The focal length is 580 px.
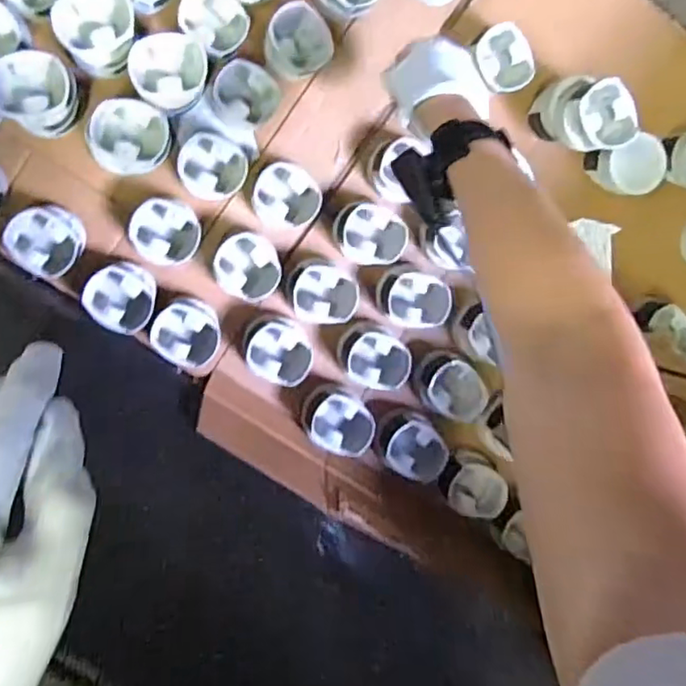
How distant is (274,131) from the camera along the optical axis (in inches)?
25.68

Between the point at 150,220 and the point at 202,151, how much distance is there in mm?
98

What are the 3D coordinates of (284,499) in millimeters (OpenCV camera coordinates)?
(-72, 162, 682)

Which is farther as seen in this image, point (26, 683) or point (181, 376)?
point (181, 376)

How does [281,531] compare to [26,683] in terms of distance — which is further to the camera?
[281,531]

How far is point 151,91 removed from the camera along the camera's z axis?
1.752ft

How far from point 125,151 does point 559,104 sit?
49.6cm

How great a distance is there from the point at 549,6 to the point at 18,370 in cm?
75.9

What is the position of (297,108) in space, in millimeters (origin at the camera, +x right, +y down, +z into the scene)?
(-57, -281, 651)

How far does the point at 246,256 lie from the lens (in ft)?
2.166

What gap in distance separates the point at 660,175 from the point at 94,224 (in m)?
0.677

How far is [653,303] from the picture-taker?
823 mm

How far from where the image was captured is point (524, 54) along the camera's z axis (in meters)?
0.658

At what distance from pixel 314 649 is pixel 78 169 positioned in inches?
21.86

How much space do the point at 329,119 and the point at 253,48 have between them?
122mm

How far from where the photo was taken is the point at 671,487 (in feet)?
0.888

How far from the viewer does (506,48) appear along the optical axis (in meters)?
0.657

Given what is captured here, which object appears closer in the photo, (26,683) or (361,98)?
(26,683)

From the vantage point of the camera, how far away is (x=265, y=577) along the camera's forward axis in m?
0.670

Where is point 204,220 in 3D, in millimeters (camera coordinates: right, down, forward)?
(-168, -148, 660)

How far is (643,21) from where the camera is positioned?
73.2cm
